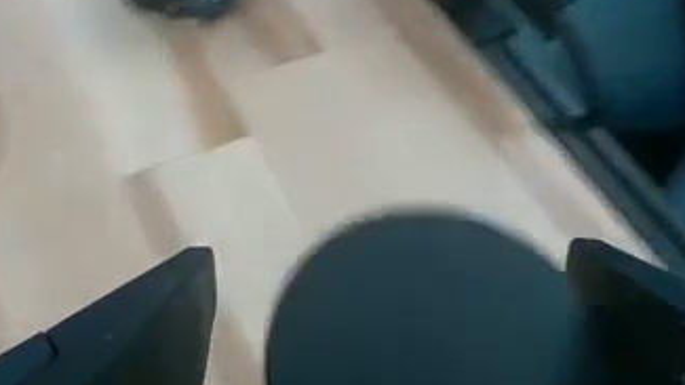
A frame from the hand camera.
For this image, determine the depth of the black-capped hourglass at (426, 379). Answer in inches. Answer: Maybe 3.3 inches.
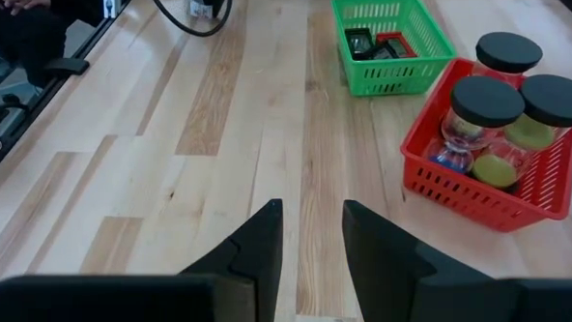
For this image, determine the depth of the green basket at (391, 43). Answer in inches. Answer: Maybe 16.3 inches.
